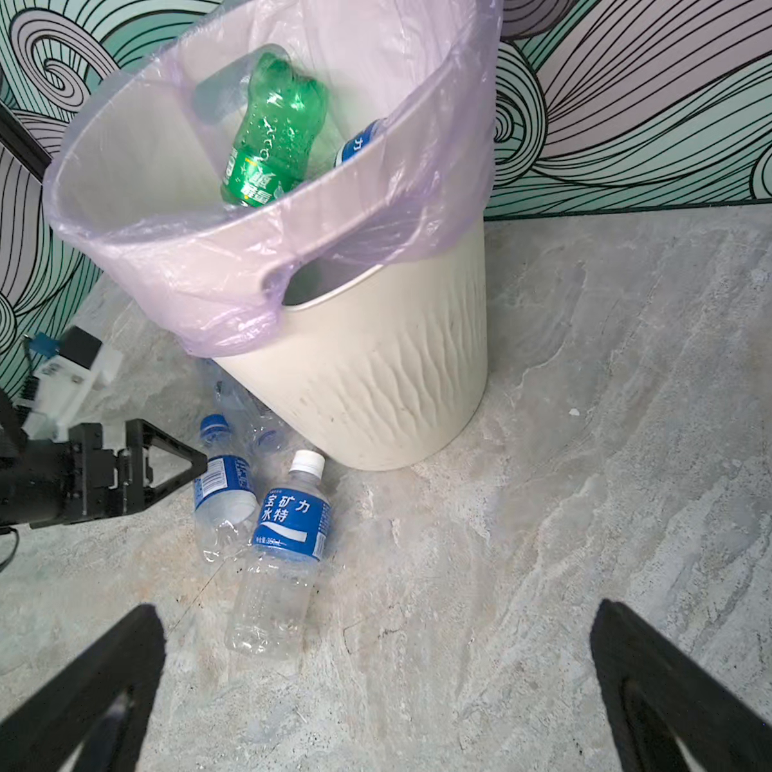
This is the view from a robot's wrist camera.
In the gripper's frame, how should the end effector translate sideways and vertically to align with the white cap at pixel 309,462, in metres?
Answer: The in-plane displacement from the gripper axis to the white cap at pixel 309,462 amounts to 0.058 m left and 0.164 m down.
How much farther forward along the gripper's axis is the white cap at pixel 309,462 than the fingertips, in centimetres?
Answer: 27.5 cm or so.
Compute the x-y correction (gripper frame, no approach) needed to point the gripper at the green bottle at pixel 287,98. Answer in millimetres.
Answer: The sideways and vertical offset from the gripper's axis to the green bottle at pixel 287,98 is 64 mm left and 119 mm up.
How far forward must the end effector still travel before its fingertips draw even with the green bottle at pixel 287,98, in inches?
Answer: Still 13.2 in.
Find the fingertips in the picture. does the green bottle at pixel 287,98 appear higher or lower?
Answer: In the picture, the green bottle at pixel 287,98 appears higher than the fingertips.
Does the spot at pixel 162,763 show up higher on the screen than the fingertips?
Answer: No.
